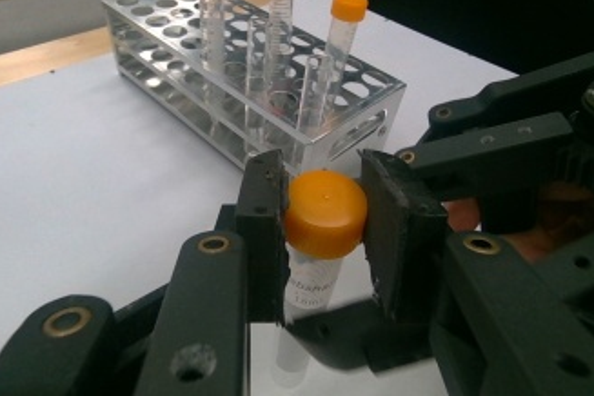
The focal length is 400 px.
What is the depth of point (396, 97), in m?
0.278
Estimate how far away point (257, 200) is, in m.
0.081
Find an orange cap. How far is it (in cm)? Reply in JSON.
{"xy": [349, 0], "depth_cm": 23.2}
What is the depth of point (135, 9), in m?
0.327
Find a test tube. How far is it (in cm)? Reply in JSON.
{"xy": [326, 215], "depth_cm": 9.1}
